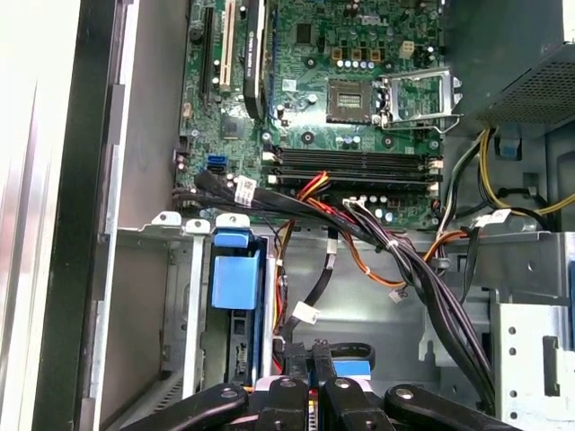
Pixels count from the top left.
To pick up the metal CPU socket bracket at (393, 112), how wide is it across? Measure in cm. about 7.1 cm
